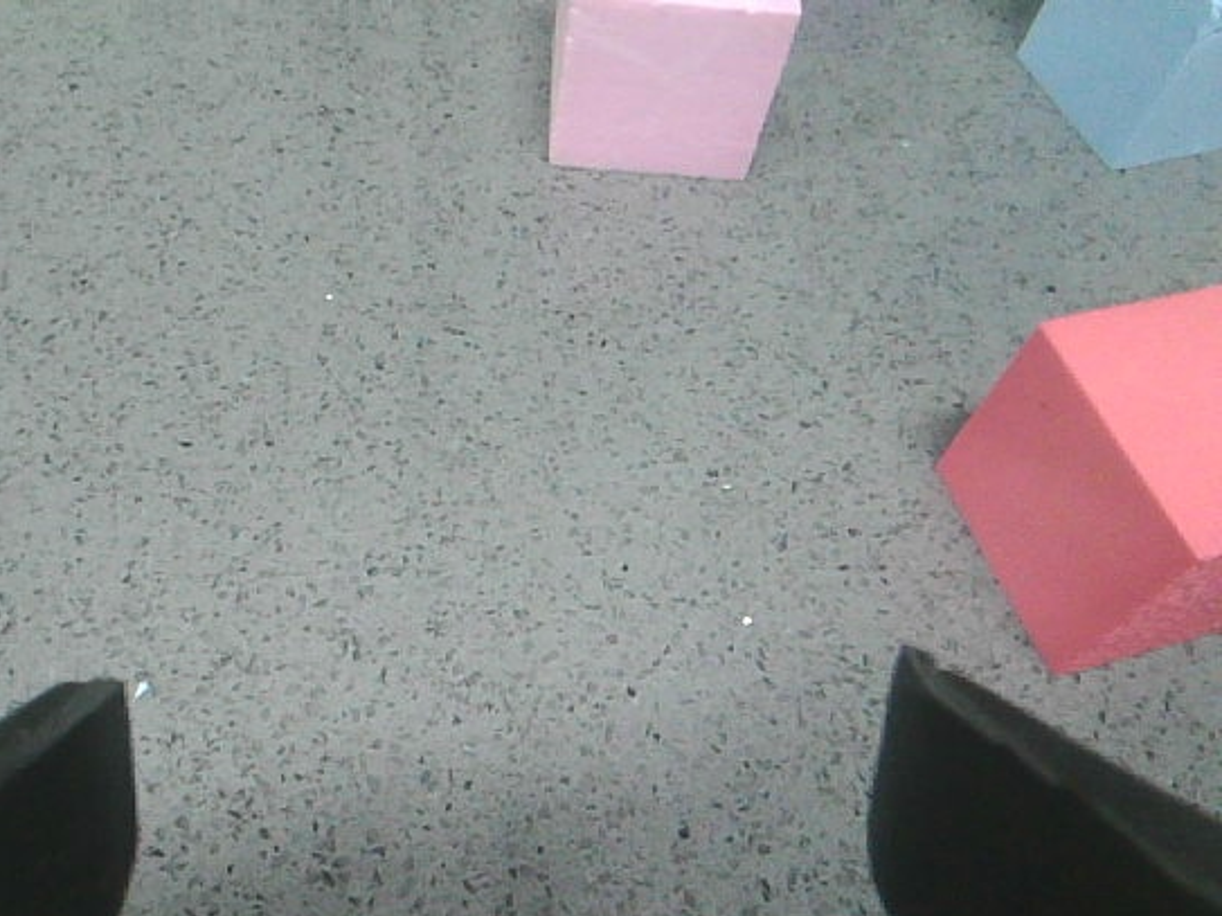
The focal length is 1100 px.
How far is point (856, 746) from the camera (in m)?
0.253
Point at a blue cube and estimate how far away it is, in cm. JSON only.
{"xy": [1128, 68], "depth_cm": 34.7}
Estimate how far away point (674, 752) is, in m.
0.249
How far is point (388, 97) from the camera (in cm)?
35.8
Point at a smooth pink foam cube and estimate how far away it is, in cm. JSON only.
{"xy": [1083, 471], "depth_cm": 24.0}
